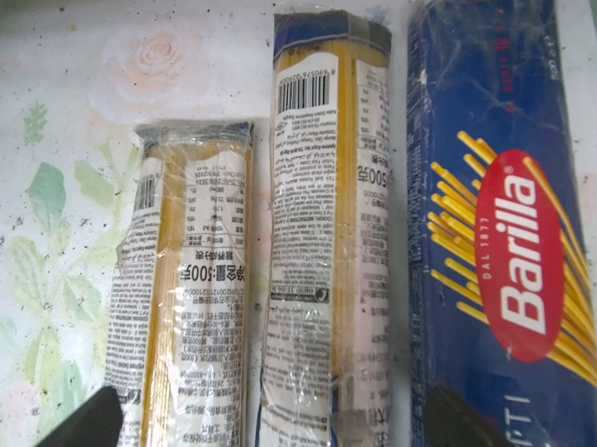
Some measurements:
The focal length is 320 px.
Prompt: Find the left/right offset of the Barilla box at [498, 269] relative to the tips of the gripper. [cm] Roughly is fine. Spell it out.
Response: right ten centimetres

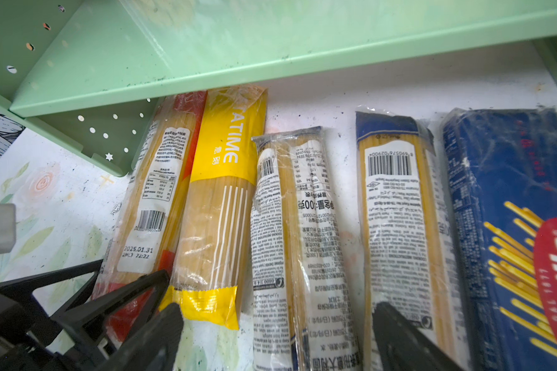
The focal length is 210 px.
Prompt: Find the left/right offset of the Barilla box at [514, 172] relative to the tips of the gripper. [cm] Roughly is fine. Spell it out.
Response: right sixteen centimetres

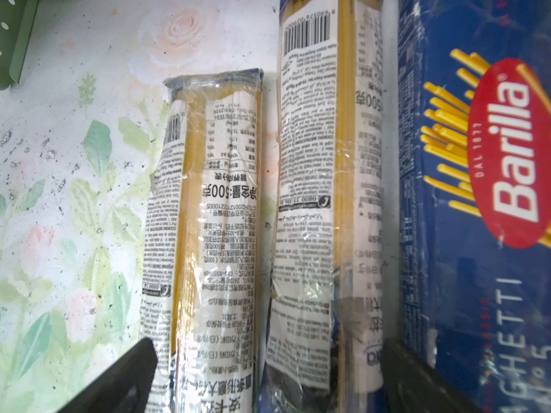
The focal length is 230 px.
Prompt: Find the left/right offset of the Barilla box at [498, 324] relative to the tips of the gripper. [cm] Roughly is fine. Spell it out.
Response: right ten centimetres

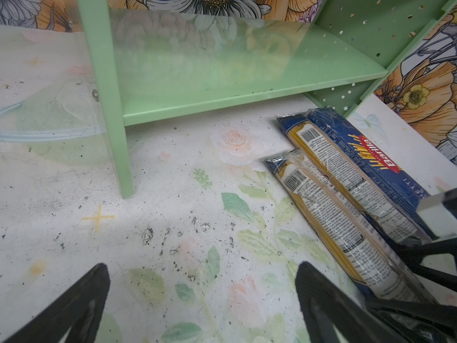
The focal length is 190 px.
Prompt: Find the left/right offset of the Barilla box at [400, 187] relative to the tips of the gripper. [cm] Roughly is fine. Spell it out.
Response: right thirty-three centimetres

